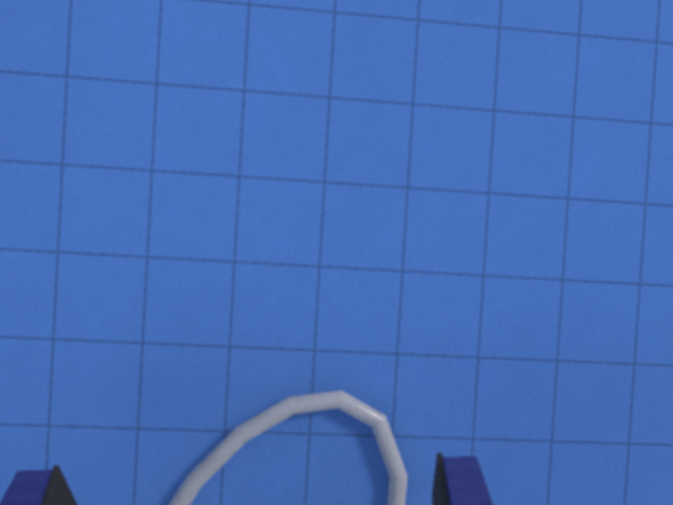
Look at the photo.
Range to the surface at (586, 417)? 14.6 cm.
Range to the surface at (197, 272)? 13.8 cm.
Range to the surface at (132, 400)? 13.8 cm.
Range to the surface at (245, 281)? 13.9 cm.
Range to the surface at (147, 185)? 13.7 cm.
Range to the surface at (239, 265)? 13.9 cm.
